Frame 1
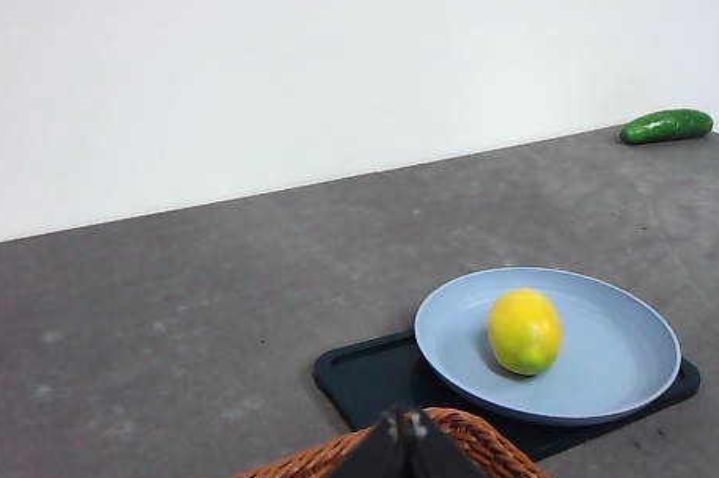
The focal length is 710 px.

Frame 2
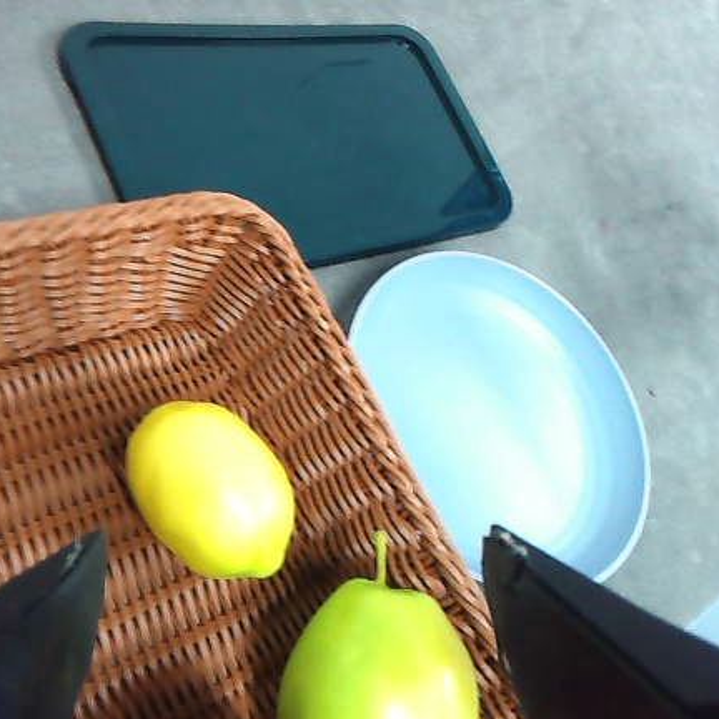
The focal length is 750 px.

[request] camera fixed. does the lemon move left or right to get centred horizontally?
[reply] Right.
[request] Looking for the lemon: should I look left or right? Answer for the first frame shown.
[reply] Right.
